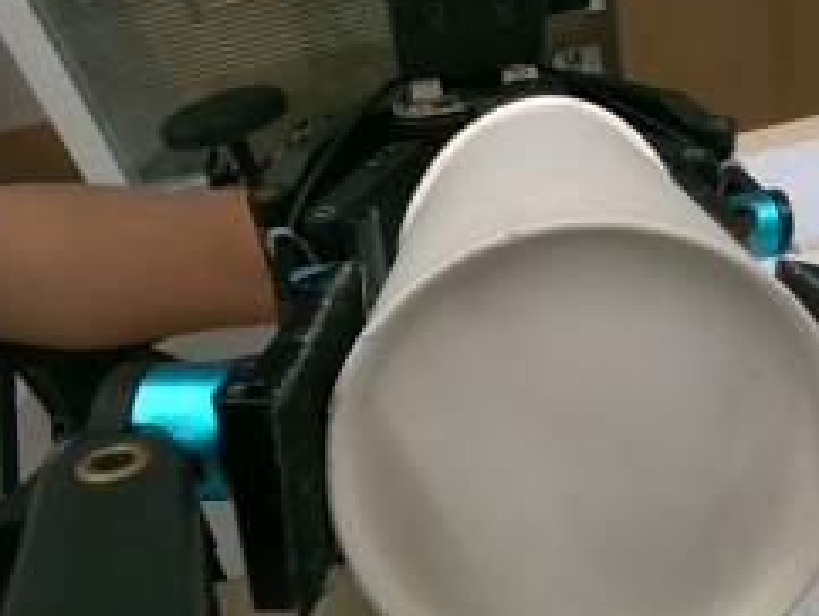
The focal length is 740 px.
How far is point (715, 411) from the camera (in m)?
0.076
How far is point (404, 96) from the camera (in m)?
0.213
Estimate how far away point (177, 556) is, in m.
0.058
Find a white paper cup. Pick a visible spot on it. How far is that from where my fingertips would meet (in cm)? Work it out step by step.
Where the fingertips would meet: pixel (568, 401), depth ≈ 11.2 cm
White paper cup: pixel (593, 448), depth ≈ 7.7 cm
Forward = object depth - fingertip depth = 7.7 - 11.2 = -3.5 cm
Right of the fingertips ≈ 0.0 cm
Down from the fingertips ≈ 0.3 cm
Distance = √(forward² + right² + down²) = √((-3.5)² + 0.0² + 0.3²) = 3.5 cm
